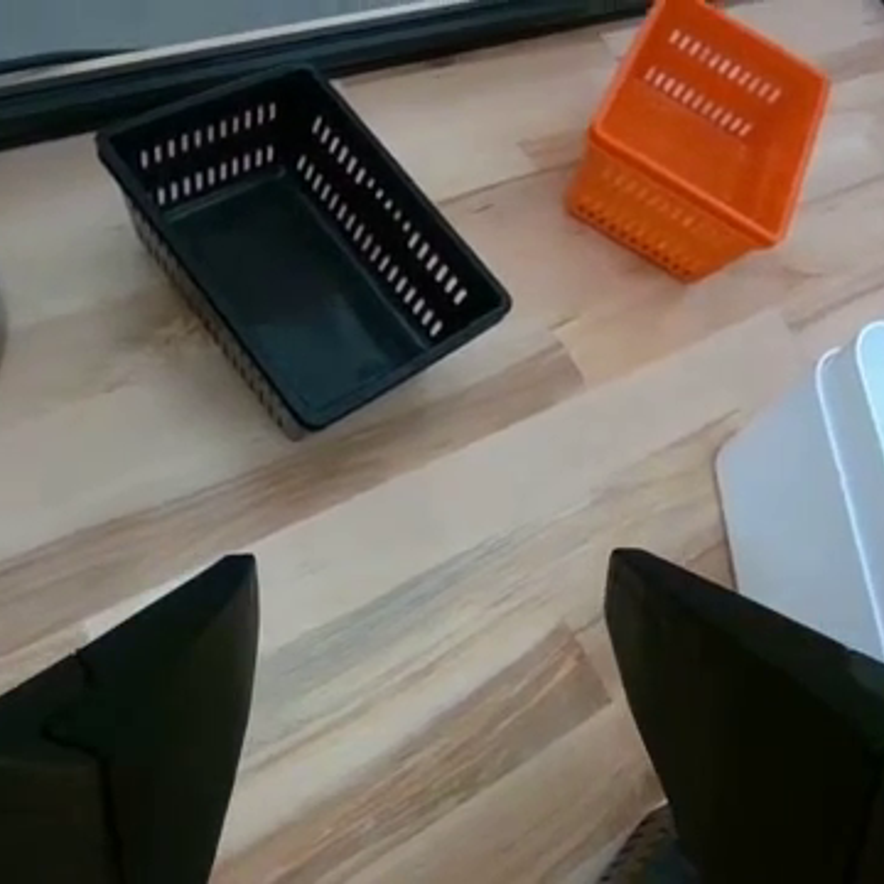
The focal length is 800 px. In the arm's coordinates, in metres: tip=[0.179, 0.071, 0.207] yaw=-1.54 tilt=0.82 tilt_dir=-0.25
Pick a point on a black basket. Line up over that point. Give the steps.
Black basket: pixel (332, 281)
Where the gripper would land: (224, 731)
Offset right in the image: about 0.038 m
Offset up in the image: about 0.211 m
Image right, in the arm's axes = (cos(yaw), sin(yaw)) = (cos(-1.54), sin(-1.54)) = (0.031, -1.000)
Image up, in the arm's axes = (-sin(yaw), cos(yaw)) = (1.000, 0.031)
Move = offset right * image right + offset up * image up = 0.038 * (0.031, -1.000) + 0.211 * (1.000, 0.031) = (0.212, -0.031) m
New position = tip + move = (0.179, 0.071) + (0.212, -0.031) = (0.391, 0.040) m
Length of the move = sqrt(0.212^2 + (-0.031)^2) = 0.214 m
Lined up before moving (within 0.02 m)? 0.214 >= 0.02, so no
